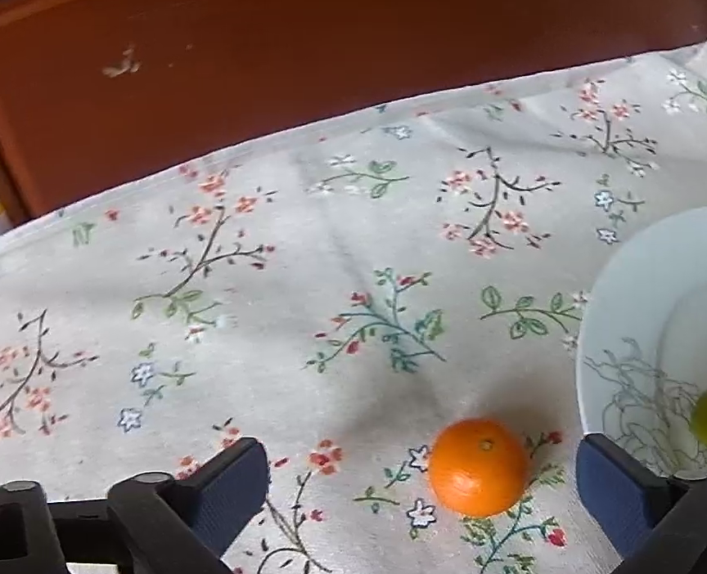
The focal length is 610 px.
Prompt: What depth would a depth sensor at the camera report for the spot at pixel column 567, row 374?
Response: 20.3 cm

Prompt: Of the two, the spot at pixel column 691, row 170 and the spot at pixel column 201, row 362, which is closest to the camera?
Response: The spot at pixel column 201, row 362

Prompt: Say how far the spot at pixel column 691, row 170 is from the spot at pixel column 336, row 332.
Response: 18.9 cm

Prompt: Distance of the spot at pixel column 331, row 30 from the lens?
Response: 24.2 cm

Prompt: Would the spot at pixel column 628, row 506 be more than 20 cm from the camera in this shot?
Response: No

